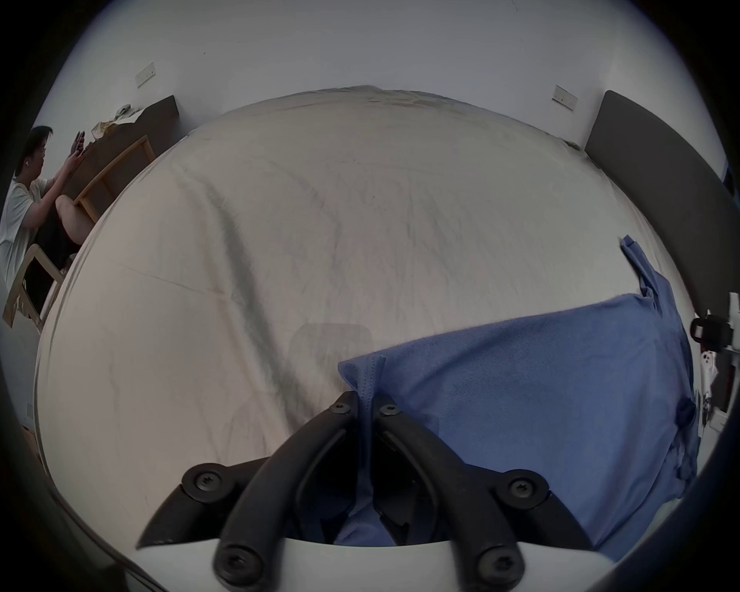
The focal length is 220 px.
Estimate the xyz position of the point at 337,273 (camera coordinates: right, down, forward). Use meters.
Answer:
(-0.022, -0.016, 0.147)

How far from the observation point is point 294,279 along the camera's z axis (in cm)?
14.4

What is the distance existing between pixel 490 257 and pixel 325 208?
0.488ft

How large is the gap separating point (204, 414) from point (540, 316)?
23.7cm

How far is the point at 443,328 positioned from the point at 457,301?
0.024m

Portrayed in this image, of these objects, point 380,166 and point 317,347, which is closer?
point 317,347

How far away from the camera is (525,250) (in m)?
0.169

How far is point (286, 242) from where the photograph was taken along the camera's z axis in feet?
0.532

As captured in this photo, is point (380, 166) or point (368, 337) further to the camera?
point (380, 166)

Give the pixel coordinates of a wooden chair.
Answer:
(119,160)

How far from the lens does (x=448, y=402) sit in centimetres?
10.8

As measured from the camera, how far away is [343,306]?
0.441 feet

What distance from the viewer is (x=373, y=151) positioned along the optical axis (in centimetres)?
25.9

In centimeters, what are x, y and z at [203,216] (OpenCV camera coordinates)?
(-18.4, -8.9, 18.6)

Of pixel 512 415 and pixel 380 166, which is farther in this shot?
pixel 380 166

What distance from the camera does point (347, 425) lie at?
77 millimetres

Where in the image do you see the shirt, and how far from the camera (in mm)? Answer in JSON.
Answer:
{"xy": [540, 392], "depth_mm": 107}

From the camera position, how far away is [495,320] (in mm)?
131

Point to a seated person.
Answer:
(25, 192)

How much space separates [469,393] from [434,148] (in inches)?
13.09
